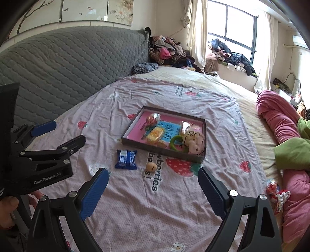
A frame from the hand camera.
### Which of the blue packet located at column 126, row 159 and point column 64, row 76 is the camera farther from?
point column 64, row 76

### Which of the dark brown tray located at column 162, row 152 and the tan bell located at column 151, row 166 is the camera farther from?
the dark brown tray

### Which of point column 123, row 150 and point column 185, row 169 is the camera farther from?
point column 123, row 150

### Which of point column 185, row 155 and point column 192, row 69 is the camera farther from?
point column 192, row 69

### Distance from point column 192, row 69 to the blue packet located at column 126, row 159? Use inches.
75.9 in

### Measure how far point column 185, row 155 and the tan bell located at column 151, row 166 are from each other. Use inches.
4.7 in

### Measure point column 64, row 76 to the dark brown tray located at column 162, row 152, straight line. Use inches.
29.2 in

